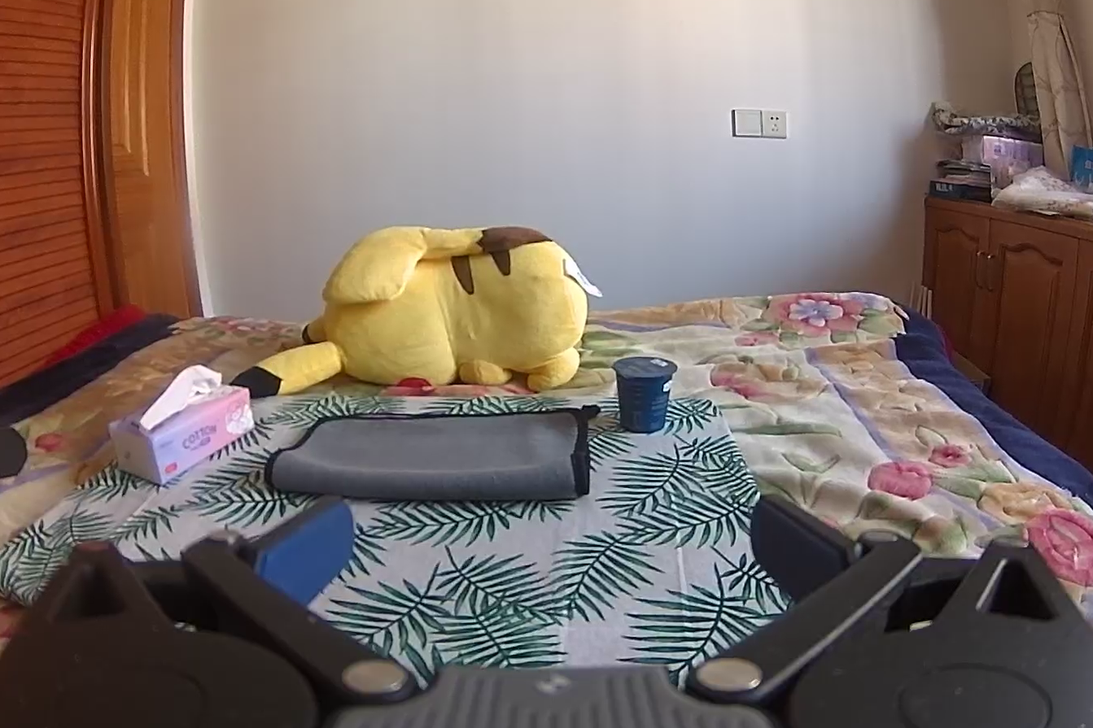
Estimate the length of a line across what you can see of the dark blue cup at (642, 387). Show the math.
Physical span ≈ 7.8 cm
Edges: (638, 432), (646, 357)
Apparent span = √((646 − 638)² + (432 − 357)²) = 75 px
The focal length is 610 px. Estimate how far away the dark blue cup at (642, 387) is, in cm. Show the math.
Depth = focal length × physical span / apparent span = 610 × 7.8 / 75 = 63.4 cm
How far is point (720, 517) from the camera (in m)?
0.460
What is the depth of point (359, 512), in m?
0.477
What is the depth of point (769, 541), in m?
0.110
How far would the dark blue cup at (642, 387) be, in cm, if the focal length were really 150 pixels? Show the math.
Depth = focal length × physical span / apparent span = 150 × 7.8 / 75 = 15.6 cm
